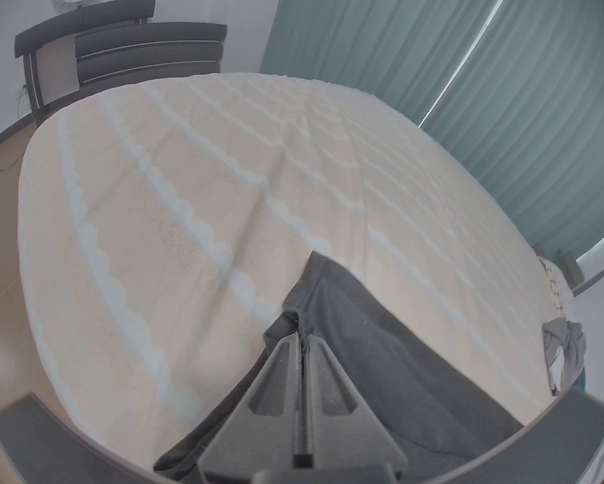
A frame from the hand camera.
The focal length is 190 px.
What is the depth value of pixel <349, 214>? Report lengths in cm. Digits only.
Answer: 21.0
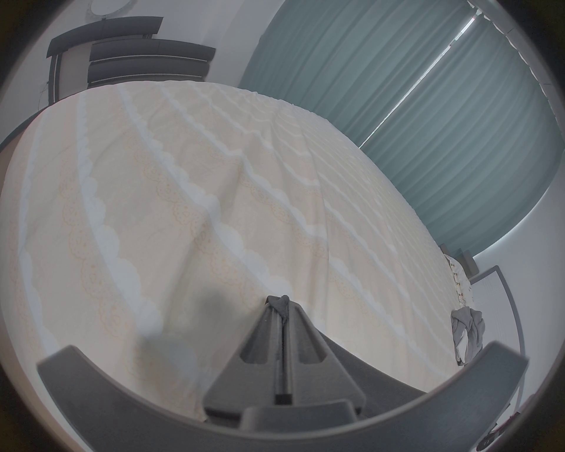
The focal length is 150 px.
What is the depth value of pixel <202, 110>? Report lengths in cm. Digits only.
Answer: 19.3
